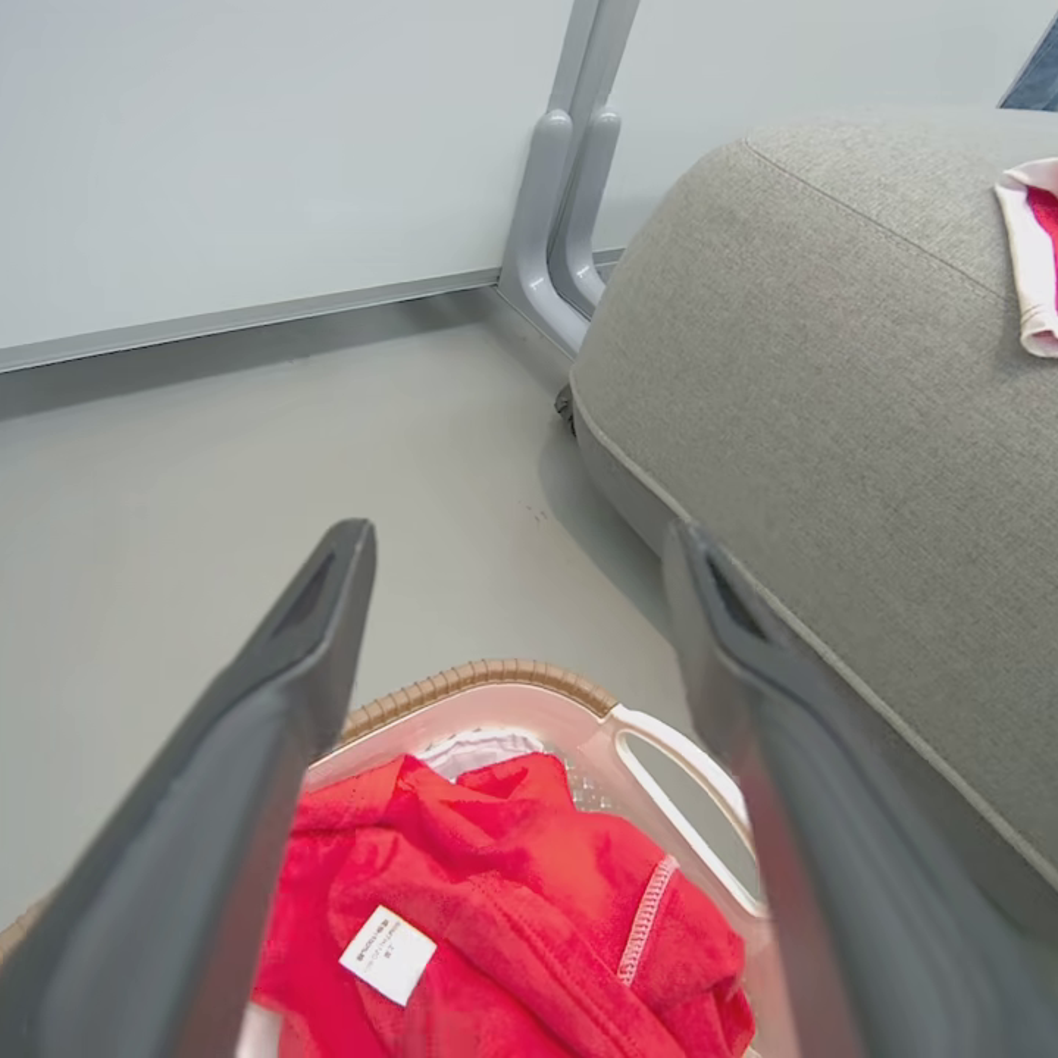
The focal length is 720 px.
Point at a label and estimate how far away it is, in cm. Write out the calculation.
Pixel: (388, 952)
Endpoints: (358, 932), (419, 976)
Apparent size = √((419 − 358)² + (976 − 932)²) = 75 px
True size ≈ 2.9 cm
Distance from the camera = focal length × true size / apparent size = 720 × 2.9 / 75 = 27.8 cm
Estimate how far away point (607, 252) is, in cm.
84.4
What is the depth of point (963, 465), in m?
0.349
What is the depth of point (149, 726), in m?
0.423
